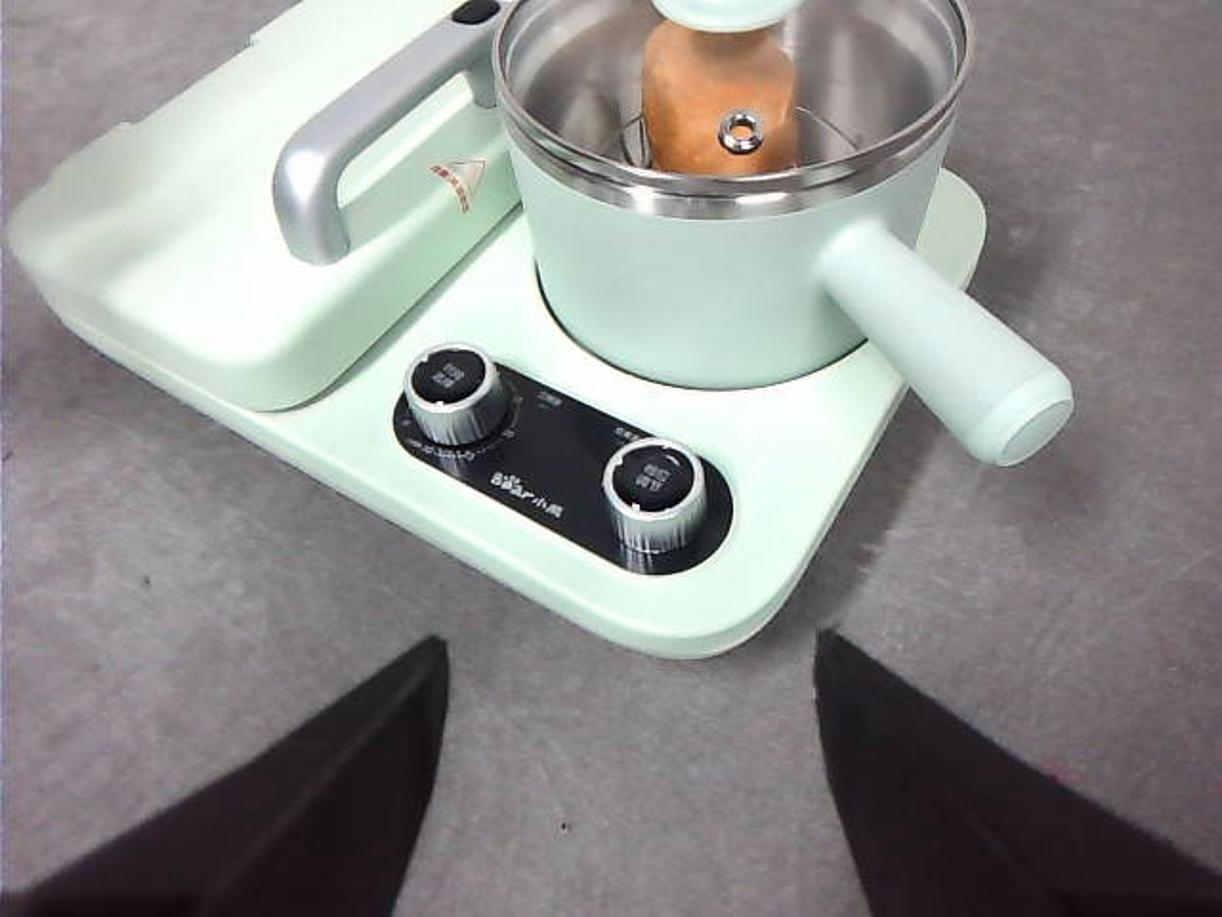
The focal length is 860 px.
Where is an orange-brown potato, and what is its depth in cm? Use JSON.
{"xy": [711, 92], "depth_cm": 28.8}
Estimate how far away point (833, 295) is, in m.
0.277
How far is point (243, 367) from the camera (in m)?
0.308
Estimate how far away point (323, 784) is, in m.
0.083
